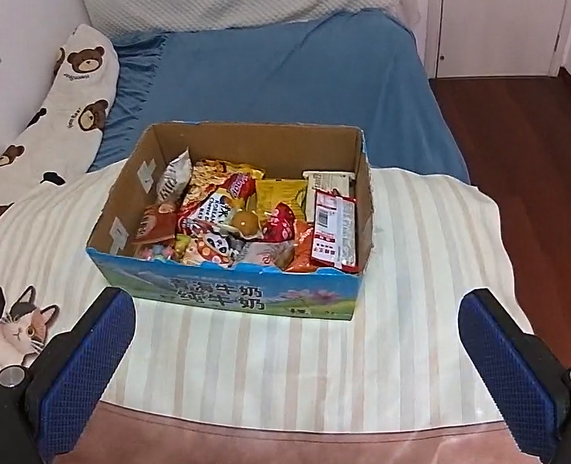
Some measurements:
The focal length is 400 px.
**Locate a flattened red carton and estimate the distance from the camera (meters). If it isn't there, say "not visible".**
not visible

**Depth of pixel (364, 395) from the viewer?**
Approximately 0.45 meters.

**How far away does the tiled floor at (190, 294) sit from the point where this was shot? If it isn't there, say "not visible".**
not visible

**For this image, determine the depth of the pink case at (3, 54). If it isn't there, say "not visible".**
not visible

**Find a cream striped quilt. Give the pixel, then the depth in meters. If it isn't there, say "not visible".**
(427, 288), 0.51 meters

